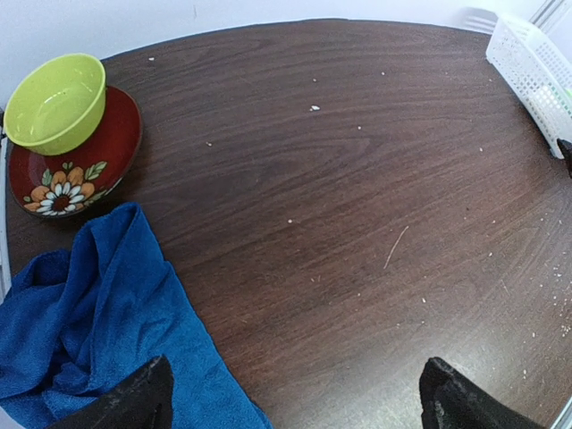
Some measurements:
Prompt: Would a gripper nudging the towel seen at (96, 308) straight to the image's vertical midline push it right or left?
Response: right

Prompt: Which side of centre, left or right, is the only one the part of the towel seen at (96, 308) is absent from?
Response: right

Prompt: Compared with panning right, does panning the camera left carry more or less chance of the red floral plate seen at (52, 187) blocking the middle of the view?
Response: more

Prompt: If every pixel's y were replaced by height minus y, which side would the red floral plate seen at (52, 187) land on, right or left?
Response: left

